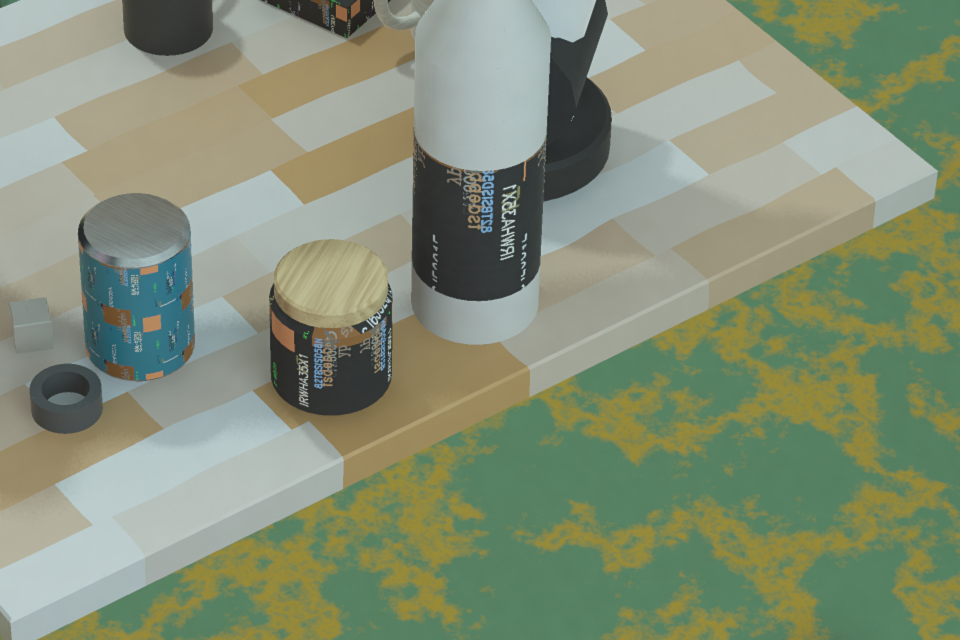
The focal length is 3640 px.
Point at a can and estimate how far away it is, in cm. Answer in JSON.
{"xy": [137, 286], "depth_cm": 238.4}
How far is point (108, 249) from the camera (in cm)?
237.9
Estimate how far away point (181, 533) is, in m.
2.34
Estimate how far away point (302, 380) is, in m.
2.40
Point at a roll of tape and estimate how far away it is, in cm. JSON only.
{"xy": [70, 413], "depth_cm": 239.7}
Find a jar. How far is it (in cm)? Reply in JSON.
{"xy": [331, 327], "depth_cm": 236.9}
